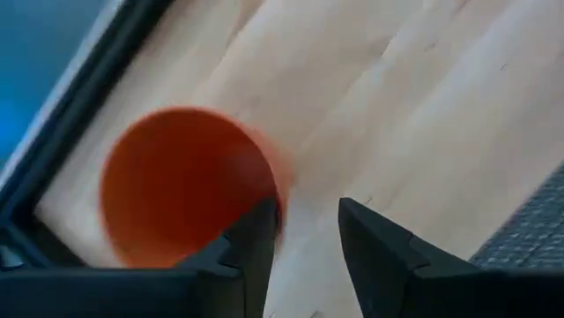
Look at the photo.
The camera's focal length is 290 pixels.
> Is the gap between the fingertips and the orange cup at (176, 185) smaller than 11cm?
yep
